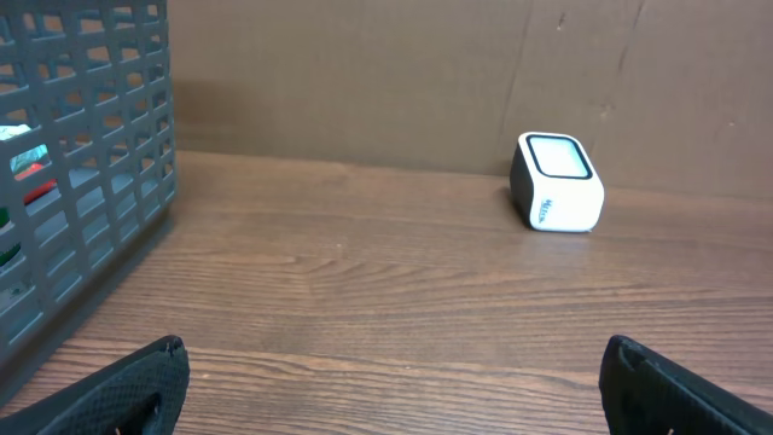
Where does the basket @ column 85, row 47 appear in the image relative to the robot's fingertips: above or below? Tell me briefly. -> The basket @ column 85, row 47 appears above the robot's fingertips in the image.
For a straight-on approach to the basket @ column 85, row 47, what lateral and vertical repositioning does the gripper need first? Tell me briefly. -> Just 19.4 centimeters to the left and 6.1 centimeters up.
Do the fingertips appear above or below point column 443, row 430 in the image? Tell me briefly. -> The fingertips appear above point column 443, row 430 in the image.
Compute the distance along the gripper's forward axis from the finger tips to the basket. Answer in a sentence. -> The basket is 20.0 centimeters ahead.
